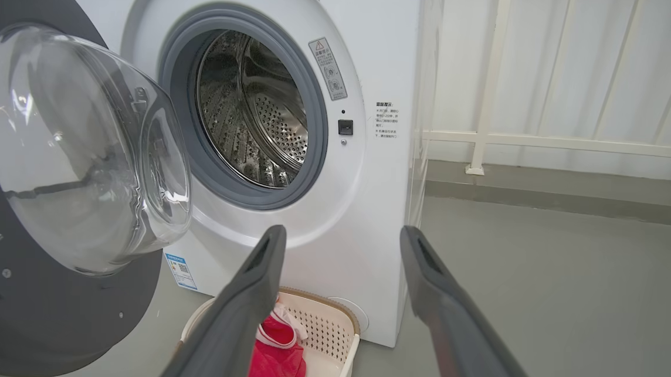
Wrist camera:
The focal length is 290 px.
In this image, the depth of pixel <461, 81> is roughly 1.09 m.
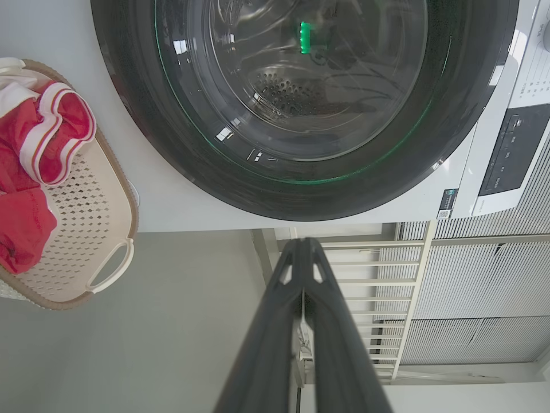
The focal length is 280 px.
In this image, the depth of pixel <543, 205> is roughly 1.40 m.
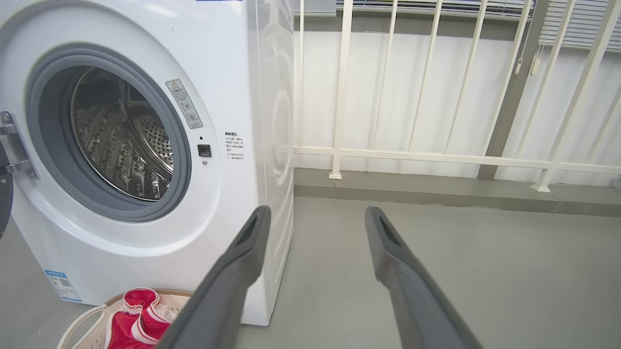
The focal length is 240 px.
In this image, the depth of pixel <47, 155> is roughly 0.45 m.
